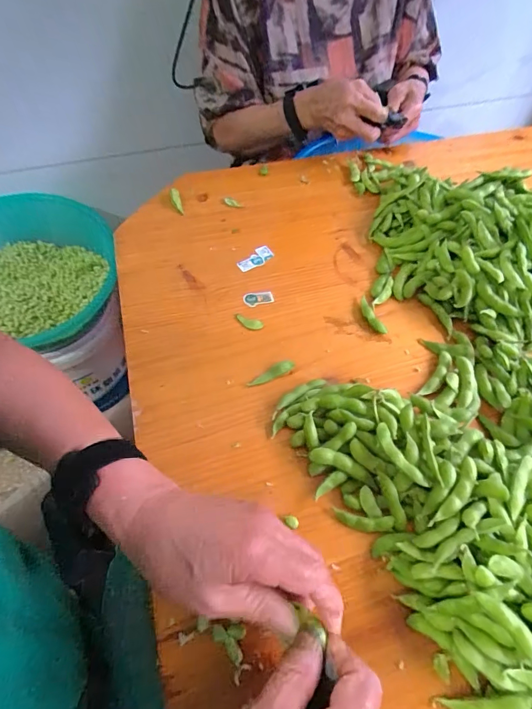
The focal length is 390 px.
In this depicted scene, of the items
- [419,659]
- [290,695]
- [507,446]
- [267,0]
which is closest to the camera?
[290,695]

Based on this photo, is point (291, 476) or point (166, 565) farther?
point (291, 476)

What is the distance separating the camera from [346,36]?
2.238 feet

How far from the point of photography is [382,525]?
0.314 m

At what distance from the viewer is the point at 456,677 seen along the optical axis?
264 millimetres

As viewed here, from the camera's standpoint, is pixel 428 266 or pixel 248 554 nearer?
pixel 248 554

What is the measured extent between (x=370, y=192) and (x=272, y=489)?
45.4 cm

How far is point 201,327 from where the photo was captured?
43.2cm

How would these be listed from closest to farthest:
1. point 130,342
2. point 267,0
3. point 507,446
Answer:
point 507,446
point 130,342
point 267,0

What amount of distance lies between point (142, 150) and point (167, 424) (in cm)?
85.5

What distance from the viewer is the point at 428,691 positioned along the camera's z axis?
0.857 ft

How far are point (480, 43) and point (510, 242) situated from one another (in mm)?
917

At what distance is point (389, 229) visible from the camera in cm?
51.2

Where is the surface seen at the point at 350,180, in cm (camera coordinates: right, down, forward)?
(12.7, -26.2, 58.7)

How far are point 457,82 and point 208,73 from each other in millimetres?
766

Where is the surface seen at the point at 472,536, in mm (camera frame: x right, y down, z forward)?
(149, 131, 283)

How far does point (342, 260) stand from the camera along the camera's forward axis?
495 mm

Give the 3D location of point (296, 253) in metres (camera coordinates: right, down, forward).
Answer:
(0.039, -0.130, 0.499)

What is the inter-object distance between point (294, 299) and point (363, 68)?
0.514 metres

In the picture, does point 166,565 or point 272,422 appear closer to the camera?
point 166,565

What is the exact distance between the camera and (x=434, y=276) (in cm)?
45.3

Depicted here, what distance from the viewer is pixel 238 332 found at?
1.404 feet

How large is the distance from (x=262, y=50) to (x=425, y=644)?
834 millimetres
